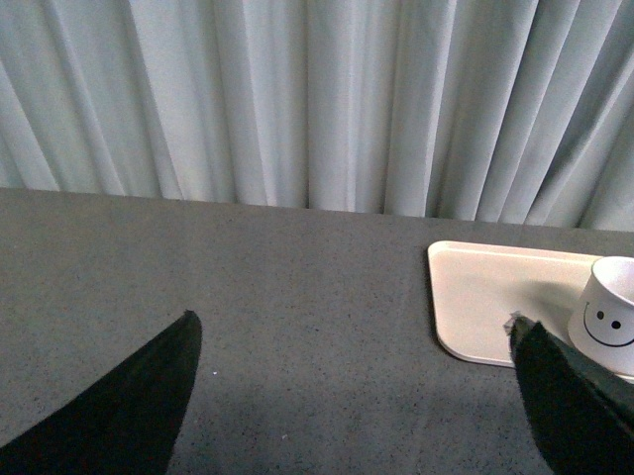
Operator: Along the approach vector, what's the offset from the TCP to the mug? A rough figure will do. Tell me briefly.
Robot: About 205 millimeters along the axis.
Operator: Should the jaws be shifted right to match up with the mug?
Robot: Yes.
